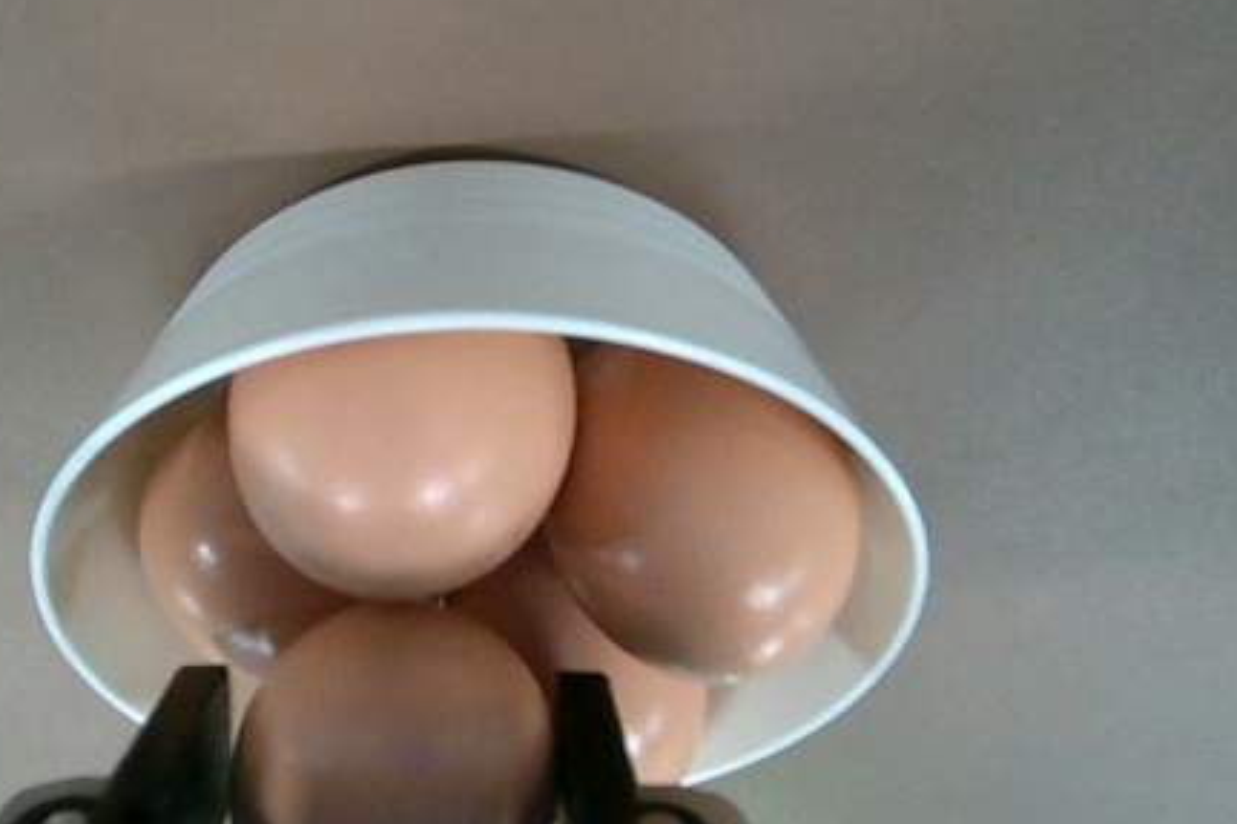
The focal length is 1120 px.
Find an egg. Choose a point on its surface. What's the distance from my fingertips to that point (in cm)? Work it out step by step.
Where the fingertips would meet: at (395, 730), depth: about 16.4 cm
Egg: at (391, 785), depth: about 12.3 cm
Forward = object depth - fingertip depth = 12.3 - 16.4 = -4.1 cm
Right of the fingertips: about 0.2 cm
Down from the fingertips: about -0.9 cm
Total distance = sqrt(forward^2 + right^2 + down^2) = sqrt((-4.1)^2 + 0.2^2 + (-0.9)^2) = 4.2 cm
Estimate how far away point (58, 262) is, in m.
0.165
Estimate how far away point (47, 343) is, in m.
0.177
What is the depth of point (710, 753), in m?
0.181
